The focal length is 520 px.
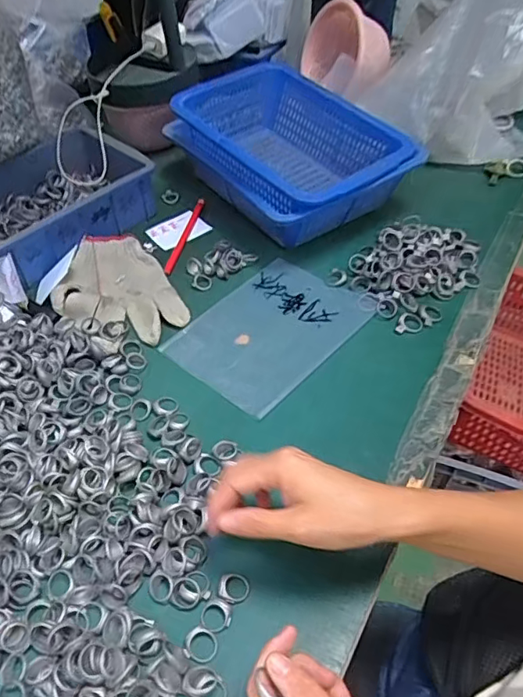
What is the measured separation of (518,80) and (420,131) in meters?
0.148

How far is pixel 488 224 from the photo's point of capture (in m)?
0.692

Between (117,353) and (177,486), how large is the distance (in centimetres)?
17.9

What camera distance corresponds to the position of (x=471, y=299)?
599mm

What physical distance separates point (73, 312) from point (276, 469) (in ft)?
1.153

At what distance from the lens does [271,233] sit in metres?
0.687

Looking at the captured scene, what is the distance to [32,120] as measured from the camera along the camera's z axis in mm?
740

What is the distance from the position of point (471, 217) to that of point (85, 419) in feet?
1.750

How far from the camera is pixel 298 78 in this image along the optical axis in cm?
77.1

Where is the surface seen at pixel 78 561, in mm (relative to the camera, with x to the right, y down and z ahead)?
(-144, 168, 390)

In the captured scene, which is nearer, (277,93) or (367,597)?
(367,597)

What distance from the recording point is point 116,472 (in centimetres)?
43.9

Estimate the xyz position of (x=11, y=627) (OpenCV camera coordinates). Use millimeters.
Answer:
(-182, 203, 352)

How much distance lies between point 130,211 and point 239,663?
1.840ft

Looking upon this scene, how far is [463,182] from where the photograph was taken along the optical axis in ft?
2.572

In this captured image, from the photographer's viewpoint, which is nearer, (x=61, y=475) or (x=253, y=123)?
(x=61, y=475)

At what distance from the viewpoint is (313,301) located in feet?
1.989

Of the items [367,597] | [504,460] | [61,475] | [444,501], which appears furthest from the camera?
[504,460]

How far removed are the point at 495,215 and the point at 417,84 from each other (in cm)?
24.5

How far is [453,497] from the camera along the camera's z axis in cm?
34.7

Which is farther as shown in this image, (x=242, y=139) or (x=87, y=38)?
(x=87, y=38)

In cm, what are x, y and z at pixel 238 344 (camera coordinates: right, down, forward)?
(-2.5, -0.2, 56.2)

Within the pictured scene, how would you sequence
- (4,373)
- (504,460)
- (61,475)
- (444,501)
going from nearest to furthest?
(444,501) < (61,475) < (4,373) < (504,460)
